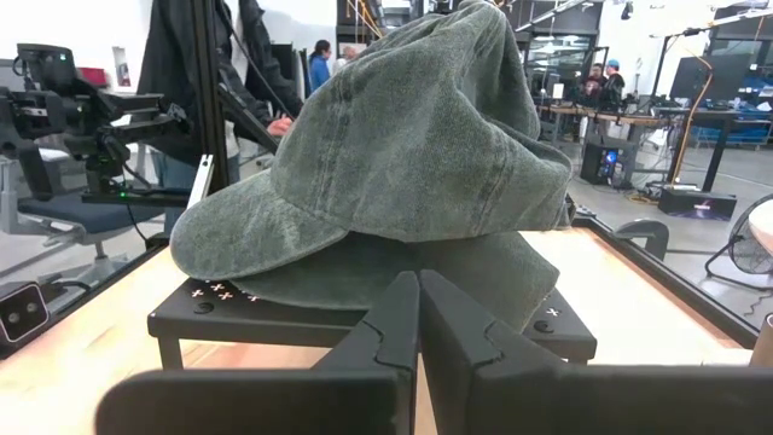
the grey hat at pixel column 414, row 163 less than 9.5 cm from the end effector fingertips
Yes.
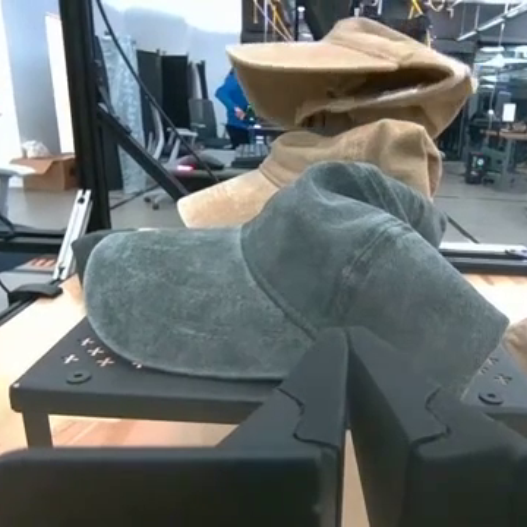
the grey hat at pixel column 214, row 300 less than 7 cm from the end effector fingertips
No.
